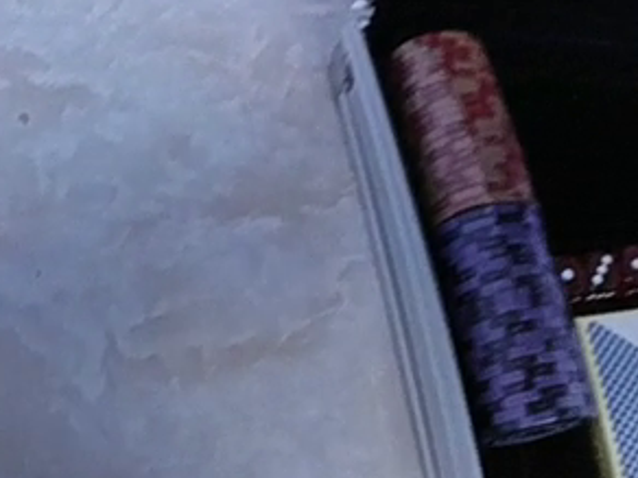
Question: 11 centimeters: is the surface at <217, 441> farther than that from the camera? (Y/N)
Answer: Y

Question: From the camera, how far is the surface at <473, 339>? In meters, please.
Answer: Roughly 0.228 meters from the viewpoint.

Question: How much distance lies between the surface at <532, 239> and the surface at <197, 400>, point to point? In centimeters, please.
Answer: That's roughly 11.5 centimeters.

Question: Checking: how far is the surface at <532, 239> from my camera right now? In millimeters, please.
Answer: Depth: 235 millimeters.

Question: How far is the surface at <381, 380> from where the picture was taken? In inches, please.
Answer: That's 9.8 inches.

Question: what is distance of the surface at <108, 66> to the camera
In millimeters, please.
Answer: Depth: 275 millimeters.

